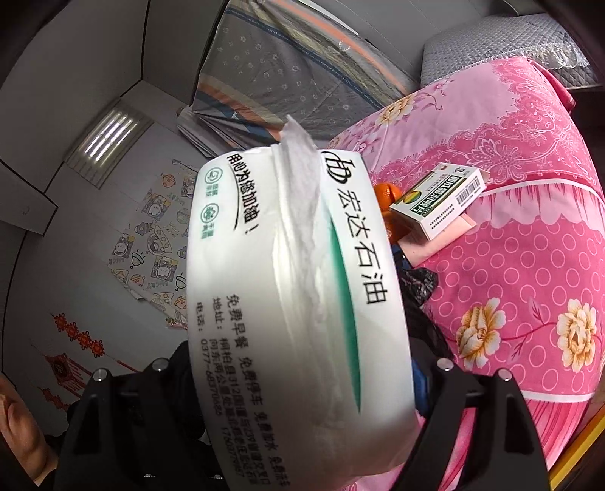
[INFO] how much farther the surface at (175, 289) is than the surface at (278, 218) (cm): 213
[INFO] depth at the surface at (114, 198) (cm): 190
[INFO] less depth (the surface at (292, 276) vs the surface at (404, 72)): surface at (292, 276)
